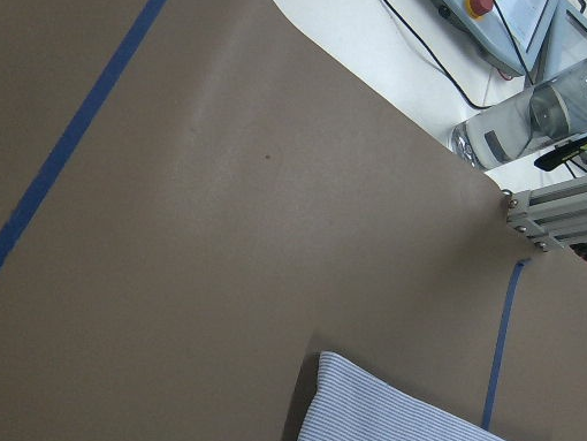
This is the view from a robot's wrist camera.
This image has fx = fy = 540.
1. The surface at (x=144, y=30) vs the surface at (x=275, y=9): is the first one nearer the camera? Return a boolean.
true
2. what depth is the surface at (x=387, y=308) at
~42.9cm
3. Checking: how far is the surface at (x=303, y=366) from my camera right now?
~37.8cm
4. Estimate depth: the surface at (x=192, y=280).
~34.6cm
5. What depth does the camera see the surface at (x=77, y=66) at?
~33.5cm
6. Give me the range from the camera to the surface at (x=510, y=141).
~61.5cm
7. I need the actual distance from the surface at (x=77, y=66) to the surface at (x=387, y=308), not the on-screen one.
~28.4cm
